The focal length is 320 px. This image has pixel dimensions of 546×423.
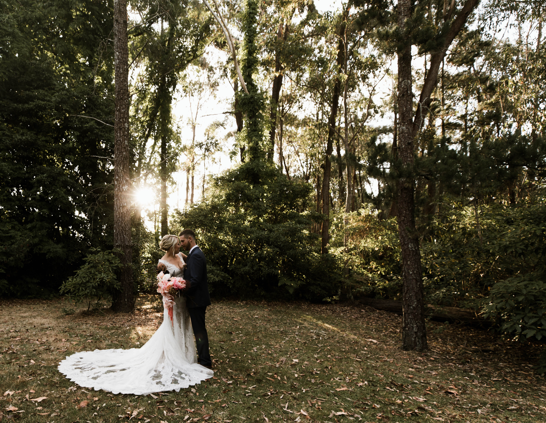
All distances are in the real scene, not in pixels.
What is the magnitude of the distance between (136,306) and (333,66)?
14.6 metres

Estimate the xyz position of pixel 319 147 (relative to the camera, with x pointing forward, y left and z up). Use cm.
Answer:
(2620, -381, 517)

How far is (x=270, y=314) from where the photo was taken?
1084cm

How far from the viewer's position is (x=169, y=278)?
17.4 ft

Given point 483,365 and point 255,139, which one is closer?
point 483,365

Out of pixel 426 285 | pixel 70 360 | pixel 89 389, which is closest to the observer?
pixel 89 389

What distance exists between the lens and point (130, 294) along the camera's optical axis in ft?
31.2

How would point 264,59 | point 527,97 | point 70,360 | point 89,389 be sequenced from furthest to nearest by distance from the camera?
point 264,59 > point 527,97 > point 70,360 > point 89,389

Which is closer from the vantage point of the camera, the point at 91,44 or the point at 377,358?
the point at 377,358

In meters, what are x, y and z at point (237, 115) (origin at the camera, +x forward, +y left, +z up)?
(22.20, 2.43, 6.60)

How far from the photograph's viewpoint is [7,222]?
11.2 metres

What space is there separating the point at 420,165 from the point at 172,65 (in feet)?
55.9

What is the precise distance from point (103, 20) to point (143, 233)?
10.3 m

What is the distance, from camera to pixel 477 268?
8.52 m

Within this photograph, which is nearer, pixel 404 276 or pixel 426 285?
pixel 404 276

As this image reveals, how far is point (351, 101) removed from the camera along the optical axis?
2269 cm

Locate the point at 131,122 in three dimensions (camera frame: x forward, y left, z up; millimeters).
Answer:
(18797, 8218, 5149)

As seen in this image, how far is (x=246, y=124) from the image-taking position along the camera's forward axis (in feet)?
54.8

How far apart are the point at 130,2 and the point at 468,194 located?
16872 millimetres

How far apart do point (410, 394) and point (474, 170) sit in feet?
12.8

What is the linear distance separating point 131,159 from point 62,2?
7.07m

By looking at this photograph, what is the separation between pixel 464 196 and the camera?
6.21 meters

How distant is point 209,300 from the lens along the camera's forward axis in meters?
5.43
